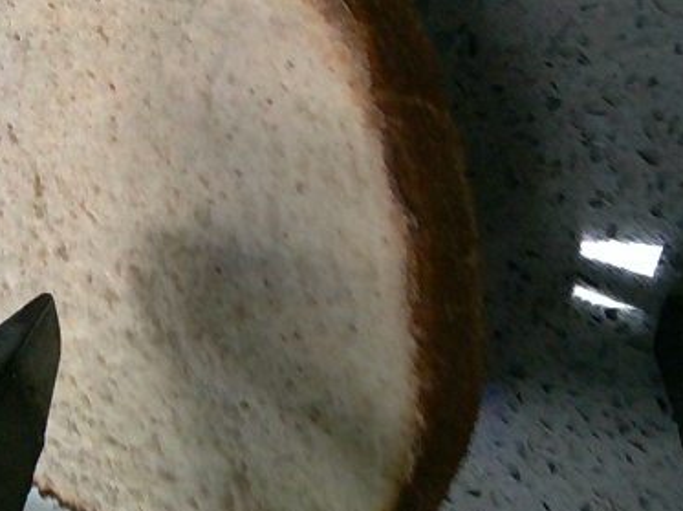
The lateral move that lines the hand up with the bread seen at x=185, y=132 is 2 cm left.
